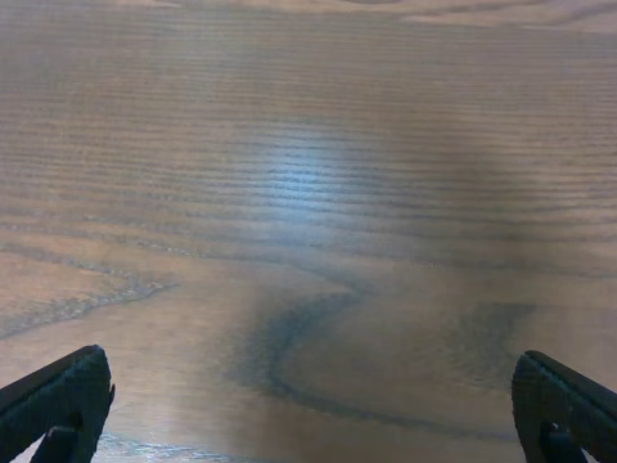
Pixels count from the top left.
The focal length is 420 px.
How far off is point (50,94) from whoever took this picture, in cm? Tell me briefly.

In camera coordinates, point (50,94) has a depth of 22.4 cm.

Which is further into the scene, point (300,100) or point (554,336)? Tell me briefly.

In this photo, of point (300,100) and point (554,336), the more distant one is point (300,100).

Which has more distance from the camera: point (480,64) or point (270,242)? Tell me briefly.

Of point (270,242) and point (480,64), the one with the larger depth is point (480,64).

Please tell me the depth of point (559,290) as seen from the camera. (in cm) Tell me briefly.

The camera sees point (559,290) at a depth of 18.6 cm.

Report the depth value at point (377,354). (in cm) Tell me briefly.

The camera is separated from point (377,354) by 17.2 cm.

If you stretched a string from point (559,290) straight to point (377,354), how long would it be, in cm? Tell me briefly.

The Euclidean distance from point (559,290) to point (377,354) measures 8.9 cm.

